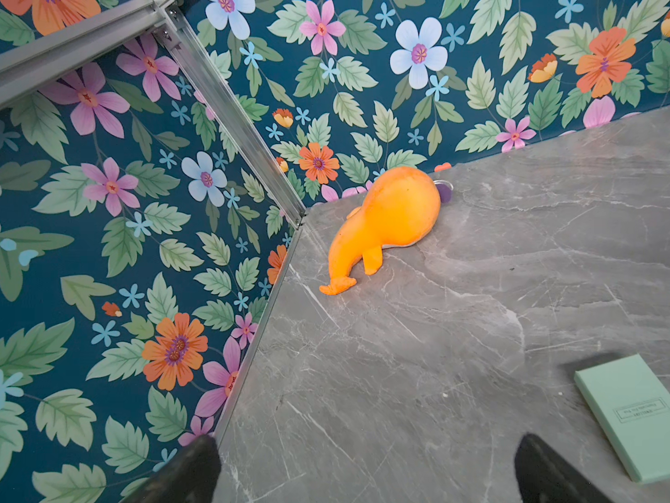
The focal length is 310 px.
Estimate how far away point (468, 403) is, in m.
0.315
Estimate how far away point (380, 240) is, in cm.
46.6
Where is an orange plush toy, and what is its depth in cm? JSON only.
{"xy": [397, 214], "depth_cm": 43.9}
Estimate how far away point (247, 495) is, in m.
0.350
